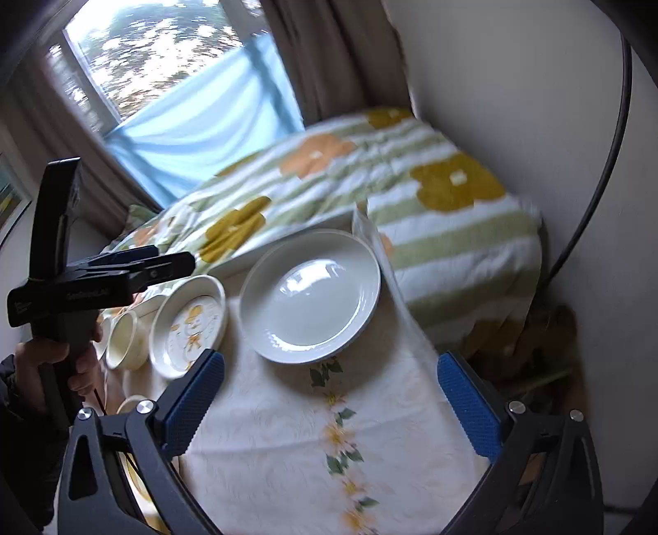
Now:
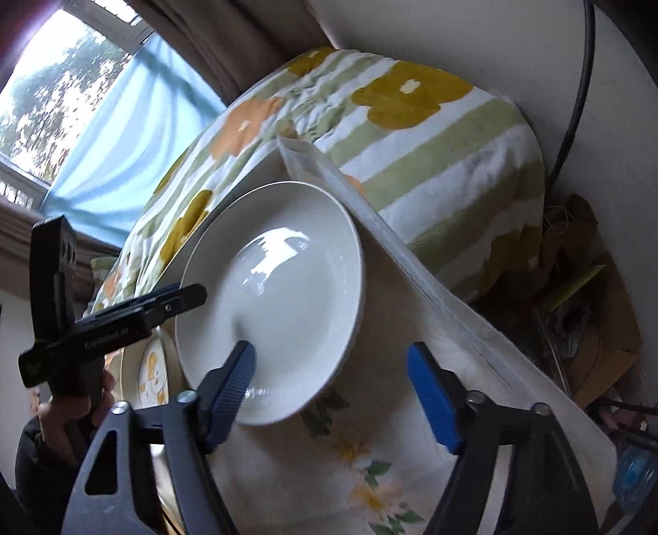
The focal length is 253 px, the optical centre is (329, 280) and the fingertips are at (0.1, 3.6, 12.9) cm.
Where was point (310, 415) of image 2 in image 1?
[316, 372]
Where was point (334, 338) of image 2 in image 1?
[344, 332]
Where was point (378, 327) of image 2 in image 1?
[373, 334]
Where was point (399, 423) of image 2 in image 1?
[368, 389]
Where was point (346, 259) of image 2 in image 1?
[369, 292]
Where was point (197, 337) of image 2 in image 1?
[252, 306]
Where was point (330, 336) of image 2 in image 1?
[342, 329]
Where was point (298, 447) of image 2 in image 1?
[300, 390]
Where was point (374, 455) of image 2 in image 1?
[346, 405]
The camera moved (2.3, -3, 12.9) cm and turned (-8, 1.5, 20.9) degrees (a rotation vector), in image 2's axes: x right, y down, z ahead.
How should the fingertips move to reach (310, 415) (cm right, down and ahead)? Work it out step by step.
Match in image 1: (316, 372)
Lens distortion: too large to triangulate
Depth by eye ≈ 16.4 cm
Right of the camera ≈ -1.4 cm
Down from the camera ≈ 9.8 cm
Offset = (right, down, depth) - fingertips = (-1.4, 9.8, 16.4) - (0.1, 3.6, 12.9) = (-1.5, 6.2, 3.5) cm
Between the fingers? no
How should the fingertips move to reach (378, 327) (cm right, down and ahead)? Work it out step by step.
Match in image 1: (373, 334)
Lens distortion: small
Corrected for the turn = (373, 334) rotated by (8, -1.5, -20.9) degrees = (375, 281)
Disparity in y = 281 - 327 = -46 px
Pixels from centre = 281 - 280 = 1 px
Depth = (focal length * move down - pixels from centre * move ahead) / disparity = (253 * (-3) - 1 * 12.9) / (-46) = (-759 - 12.9) / (-46) = -771.9 / (-46) = 16.8 cm
Right of the camera = (x - centre x) * depth / focal length = (378 - 329) * 16.8 / 253 = 3.3 cm
Down from the camera = (y - centre y) * depth / focal length = (327 - 280) * 16.8 / 253 = 3.1 cm
Offset = (right, down, depth) - fingertips = (3.3, 3.1, 16.8) - (0.1, 3.6, 12.9) = (3.2, -0.5, 3.9) cm
Between the fingers? no
